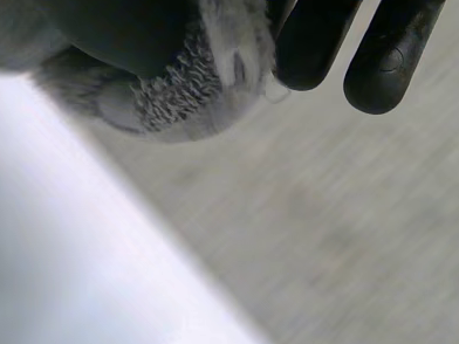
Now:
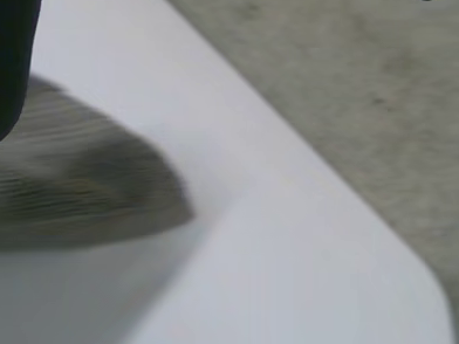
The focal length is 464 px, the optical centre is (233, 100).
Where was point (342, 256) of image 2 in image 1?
out of view
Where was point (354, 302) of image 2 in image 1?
out of view
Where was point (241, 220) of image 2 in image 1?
out of view
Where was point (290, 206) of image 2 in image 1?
out of view
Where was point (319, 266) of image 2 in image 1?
out of view
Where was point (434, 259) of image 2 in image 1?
out of view
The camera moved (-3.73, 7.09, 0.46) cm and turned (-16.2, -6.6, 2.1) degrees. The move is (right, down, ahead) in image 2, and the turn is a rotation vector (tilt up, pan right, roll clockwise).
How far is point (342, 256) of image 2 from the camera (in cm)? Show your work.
Same point in image 1: out of view, so can't triangulate
Estimated depth ≈ 46.5 cm
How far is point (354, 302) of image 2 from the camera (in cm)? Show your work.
Same point in image 1: out of view, so can't triangulate
Estimated depth ≈ 41.9 cm
